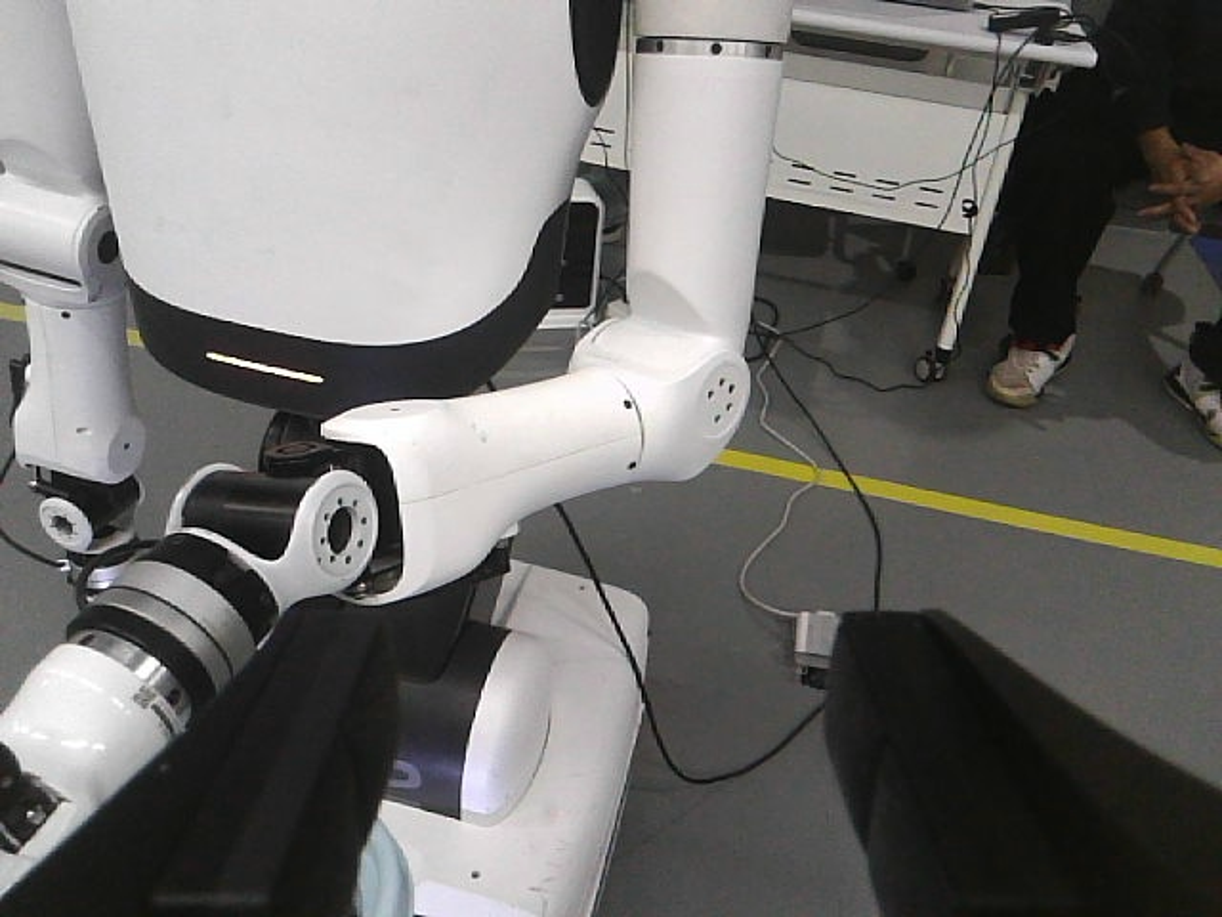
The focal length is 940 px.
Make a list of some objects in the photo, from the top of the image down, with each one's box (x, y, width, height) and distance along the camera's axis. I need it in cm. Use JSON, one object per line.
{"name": "white rolling desk", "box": [582, 0, 514, 380], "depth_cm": 201.2}
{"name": "white sneaker", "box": [985, 334, 90, 73], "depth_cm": 218.2}
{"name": "white sneaker", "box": [1165, 361, 57, 88], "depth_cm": 224.3}

